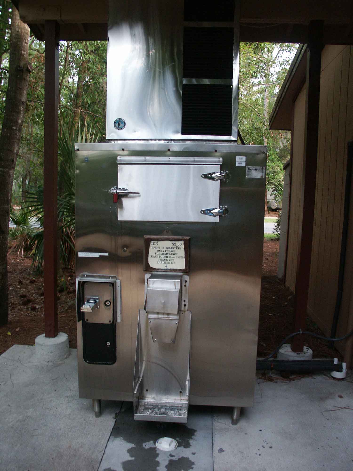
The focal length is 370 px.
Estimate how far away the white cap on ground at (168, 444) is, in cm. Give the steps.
Edges: (155, 444), (177, 444)
Physical span ≈ 14.8 cm
Span in the image = 177 - 155 = 22 px
Distance from the camera = focal length · physical span / span in the image = 370 · 14.8 / 22 = 248.9 cm
